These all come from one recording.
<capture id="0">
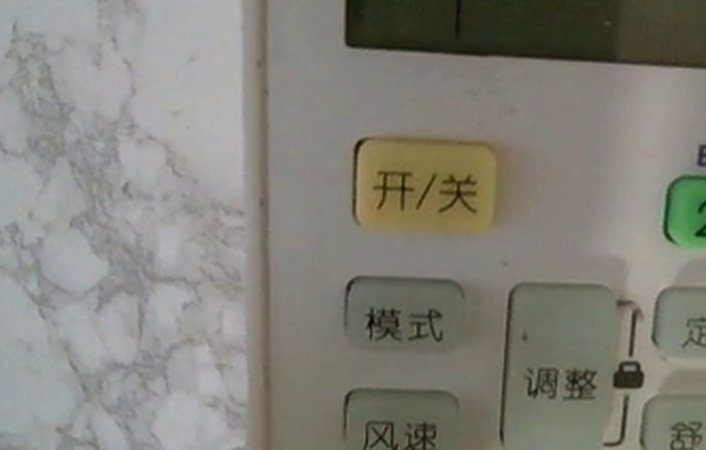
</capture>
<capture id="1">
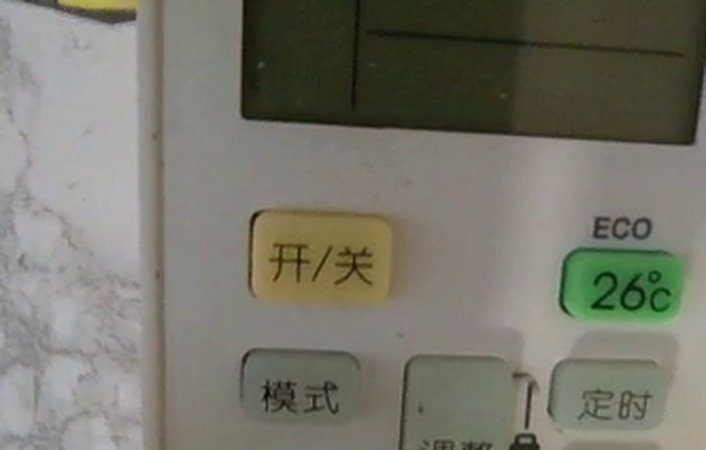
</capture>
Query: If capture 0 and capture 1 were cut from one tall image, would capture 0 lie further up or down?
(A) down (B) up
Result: A
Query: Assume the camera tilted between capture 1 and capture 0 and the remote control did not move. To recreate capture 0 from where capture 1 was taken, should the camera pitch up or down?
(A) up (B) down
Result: B
